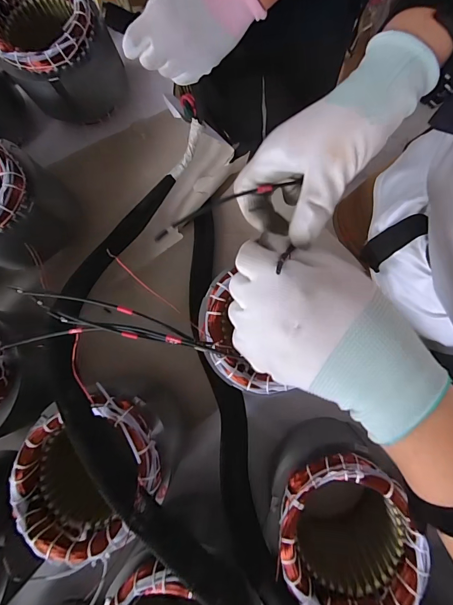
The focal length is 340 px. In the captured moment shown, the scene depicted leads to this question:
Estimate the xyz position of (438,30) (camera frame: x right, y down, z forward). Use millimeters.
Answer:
(142, -183, 189)

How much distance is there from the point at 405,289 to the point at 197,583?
35.9 centimetres

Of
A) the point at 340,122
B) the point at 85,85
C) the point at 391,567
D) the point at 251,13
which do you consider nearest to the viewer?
the point at 340,122

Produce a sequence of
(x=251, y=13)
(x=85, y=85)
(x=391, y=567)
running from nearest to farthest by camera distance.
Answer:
(x=251, y=13)
(x=391, y=567)
(x=85, y=85)

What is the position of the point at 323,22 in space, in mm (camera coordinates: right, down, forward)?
(171, -495, 506)

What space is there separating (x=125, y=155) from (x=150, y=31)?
260 mm

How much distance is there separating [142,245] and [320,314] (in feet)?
1.233

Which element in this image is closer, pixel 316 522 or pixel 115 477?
pixel 115 477

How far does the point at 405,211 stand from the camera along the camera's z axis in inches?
13.93

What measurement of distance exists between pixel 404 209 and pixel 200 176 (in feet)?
0.937

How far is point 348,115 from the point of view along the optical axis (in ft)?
0.630

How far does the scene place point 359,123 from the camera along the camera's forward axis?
7.51 inches

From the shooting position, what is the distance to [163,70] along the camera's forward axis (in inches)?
13.85

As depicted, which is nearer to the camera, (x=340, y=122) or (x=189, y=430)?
(x=340, y=122)

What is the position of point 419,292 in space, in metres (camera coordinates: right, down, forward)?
(0.225, -0.017, 0.377)

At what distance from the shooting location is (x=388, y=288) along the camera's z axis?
43.5cm

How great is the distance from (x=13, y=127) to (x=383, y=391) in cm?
65.7

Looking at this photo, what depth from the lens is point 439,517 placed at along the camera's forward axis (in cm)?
21.3

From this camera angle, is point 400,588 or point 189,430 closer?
point 400,588

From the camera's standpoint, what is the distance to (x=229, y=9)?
0.308 metres

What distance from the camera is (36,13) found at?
18.05 inches

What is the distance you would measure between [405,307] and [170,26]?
42.1 cm

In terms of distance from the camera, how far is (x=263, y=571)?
367 millimetres
